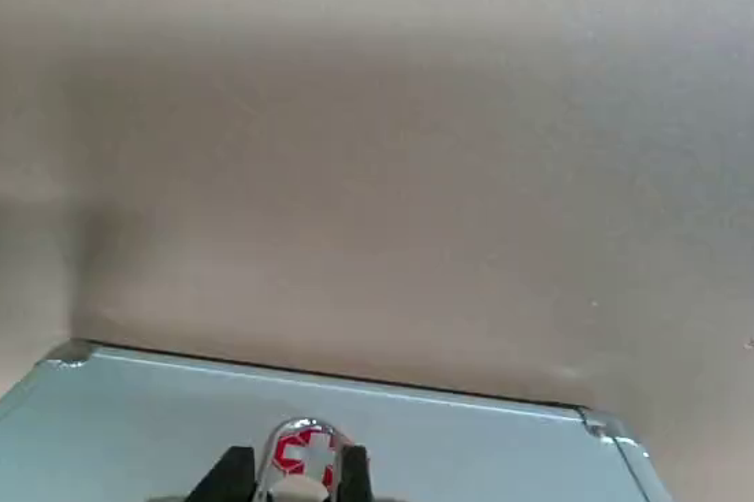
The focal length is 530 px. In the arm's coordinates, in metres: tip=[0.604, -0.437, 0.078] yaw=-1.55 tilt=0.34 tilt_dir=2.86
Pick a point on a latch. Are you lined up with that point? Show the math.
Latch: at (303, 460)
Going straight down, the gripper lands at: (295, 473)
Gap right in the picture ≈ 0.000 m
Gap up in the picture ≈ -0.008 m (measured in the arm's xy plane; from this camera angle, the point appears above the landing spot)
Picture right, in the arm's axes = (cos(yaw), sin(yaw)) = (cos(-1.55), sin(-1.55)) = (0.021, -1.000)
Picture up, in the arm's axes = (-sin(yaw), cos(yaw)) = (1.000, 0.021)
Move = gap right · picture right + gap up · picture up = 0.000 · (0.021, -1.000) + (-0.008) · (1.000, 0.021) = (-0.008, 0.000) m
New position = tip + move = (0.604, -0.437) + (-0.008, 0.000) = (0.596, -0.437) m
Distance to move = √((-0.008)² + 0.000²) = 0.008 m
Lined up (within 0.02 m)? 0.008 < 0.02, so yes
